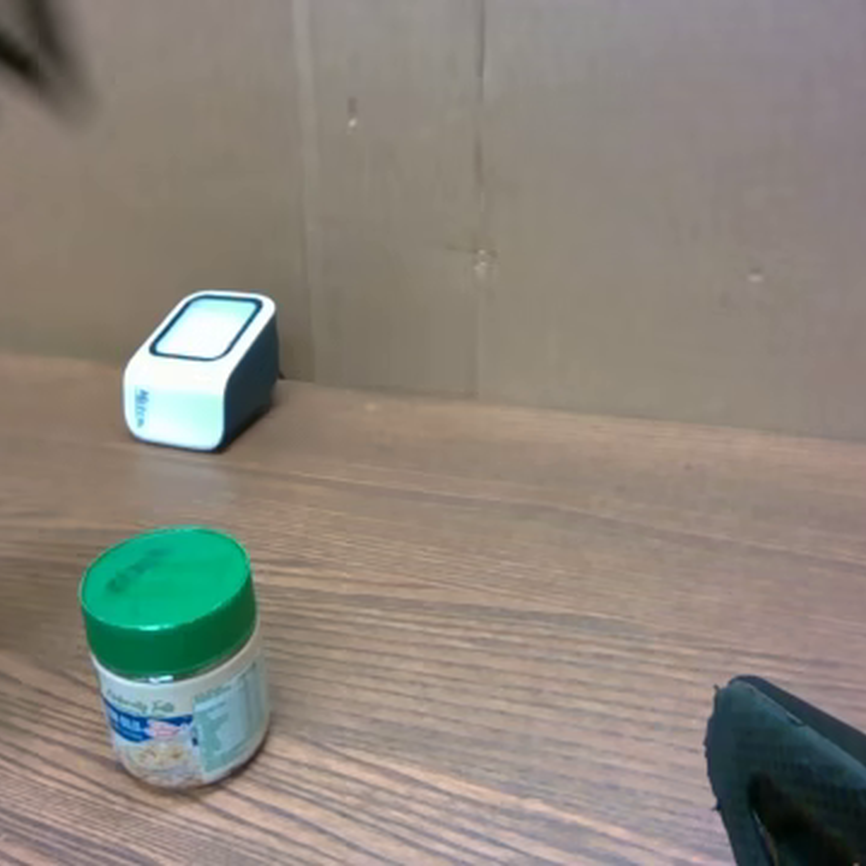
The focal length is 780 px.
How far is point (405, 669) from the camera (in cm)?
36.6
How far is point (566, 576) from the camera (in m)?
0.426
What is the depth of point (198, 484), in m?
0.542
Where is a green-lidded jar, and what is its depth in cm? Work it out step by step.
Pixel: (167, 590)
Opposite edges: (154, 530), (204, 782)
Span in the image = sqrt((204 - 154)^2 + (782 - 530)^2) = 257 px
Real span: about 10.1 cm
Depth = focal length * real span / span in the image = 780 * 10.1 / 257 = 30.7 cm
